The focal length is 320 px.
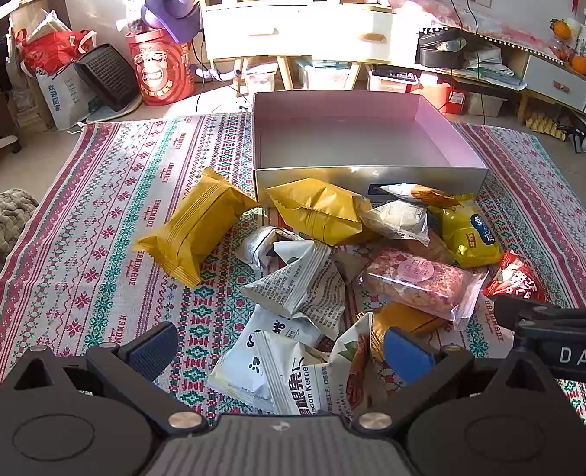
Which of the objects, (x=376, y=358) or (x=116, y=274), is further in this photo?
(x=116, y=274)

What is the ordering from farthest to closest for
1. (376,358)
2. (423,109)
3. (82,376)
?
(423,109), (376,358), (82,376)

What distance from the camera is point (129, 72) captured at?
47.36 inches

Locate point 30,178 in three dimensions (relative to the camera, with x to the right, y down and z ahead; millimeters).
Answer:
(-1025, -248, 939)

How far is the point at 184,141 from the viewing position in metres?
0.405

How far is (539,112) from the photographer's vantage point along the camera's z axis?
116.7 cm

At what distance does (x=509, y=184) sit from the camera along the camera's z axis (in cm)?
36.0

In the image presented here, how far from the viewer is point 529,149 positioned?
1.427ft

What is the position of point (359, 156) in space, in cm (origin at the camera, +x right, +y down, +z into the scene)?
(8.0, -9.9, 37.9)

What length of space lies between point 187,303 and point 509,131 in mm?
572

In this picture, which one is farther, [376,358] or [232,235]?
[232,235]

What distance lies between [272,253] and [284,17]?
1043 mm

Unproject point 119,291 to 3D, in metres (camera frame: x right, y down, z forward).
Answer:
(-0.150, 0.045, 0.248)

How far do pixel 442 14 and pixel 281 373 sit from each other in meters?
1.302

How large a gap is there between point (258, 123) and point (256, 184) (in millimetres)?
174

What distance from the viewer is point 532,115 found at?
1.181m

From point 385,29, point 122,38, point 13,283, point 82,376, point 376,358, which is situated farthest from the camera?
point 122,38

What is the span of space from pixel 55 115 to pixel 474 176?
1.610 meters

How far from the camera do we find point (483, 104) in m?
1.155

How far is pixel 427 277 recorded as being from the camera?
0.210 meters

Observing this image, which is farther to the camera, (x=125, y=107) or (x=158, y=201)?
(x=125, y=107)

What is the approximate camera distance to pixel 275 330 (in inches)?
8.53

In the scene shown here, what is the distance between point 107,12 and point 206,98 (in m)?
0.730
